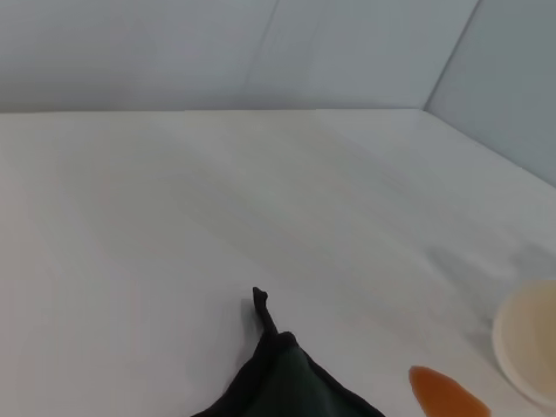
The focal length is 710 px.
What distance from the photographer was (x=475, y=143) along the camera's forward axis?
93.1cm

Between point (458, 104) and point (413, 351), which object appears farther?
point (458, 104)

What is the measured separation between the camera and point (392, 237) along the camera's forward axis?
0.55 m

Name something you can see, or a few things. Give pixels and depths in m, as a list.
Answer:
- rag [295,415]: 0.302 m

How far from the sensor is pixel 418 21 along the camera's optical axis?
2.734 feet

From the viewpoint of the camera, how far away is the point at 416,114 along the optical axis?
0.94 metres

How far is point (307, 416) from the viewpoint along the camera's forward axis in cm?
30.2

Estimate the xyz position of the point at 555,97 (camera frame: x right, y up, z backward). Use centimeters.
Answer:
(33.4, 13.4, -87.7)

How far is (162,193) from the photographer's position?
453mm

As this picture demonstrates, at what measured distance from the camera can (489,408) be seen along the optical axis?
405 mm

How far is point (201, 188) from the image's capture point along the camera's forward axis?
19.02 inches

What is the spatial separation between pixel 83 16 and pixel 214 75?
0.516 ft

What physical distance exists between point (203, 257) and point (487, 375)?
0.18 m

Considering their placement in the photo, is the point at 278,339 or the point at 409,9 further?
the point at 409,9

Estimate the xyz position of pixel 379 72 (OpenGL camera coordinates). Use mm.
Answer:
(119, 160, -835)

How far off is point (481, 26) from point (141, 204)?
64.0 cm

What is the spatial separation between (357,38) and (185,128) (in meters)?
0.28

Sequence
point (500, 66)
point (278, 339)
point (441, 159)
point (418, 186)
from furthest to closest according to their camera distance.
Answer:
point (500, 66) > point (441, 159) > point (418, 186) > point (278, 339)
